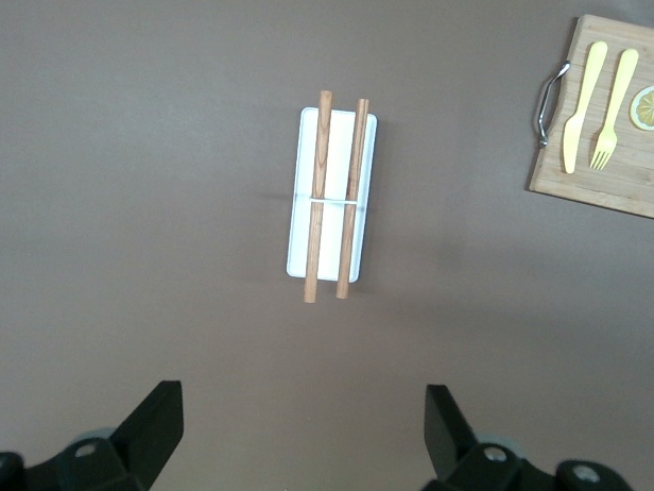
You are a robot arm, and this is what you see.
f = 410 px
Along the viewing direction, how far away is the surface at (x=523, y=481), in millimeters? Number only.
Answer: 97
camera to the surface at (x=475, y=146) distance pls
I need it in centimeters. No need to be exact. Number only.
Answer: 59
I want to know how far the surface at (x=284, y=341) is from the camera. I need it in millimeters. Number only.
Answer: 630
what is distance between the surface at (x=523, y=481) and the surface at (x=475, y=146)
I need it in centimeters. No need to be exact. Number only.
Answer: 55
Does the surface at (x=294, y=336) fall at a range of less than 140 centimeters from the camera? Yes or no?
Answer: Yes.
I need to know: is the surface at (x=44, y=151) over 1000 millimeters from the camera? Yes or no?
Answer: No.
